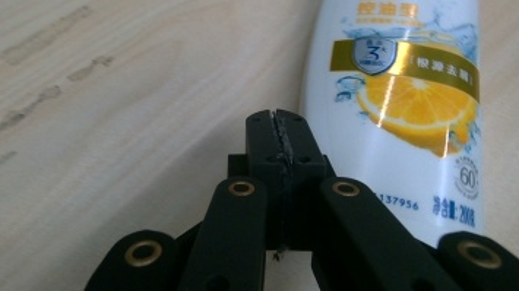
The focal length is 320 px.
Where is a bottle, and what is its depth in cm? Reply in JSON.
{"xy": [391, 97], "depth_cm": 11.7}
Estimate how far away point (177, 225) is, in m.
0.111
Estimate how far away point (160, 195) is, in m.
0.114
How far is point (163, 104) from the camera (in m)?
0.126
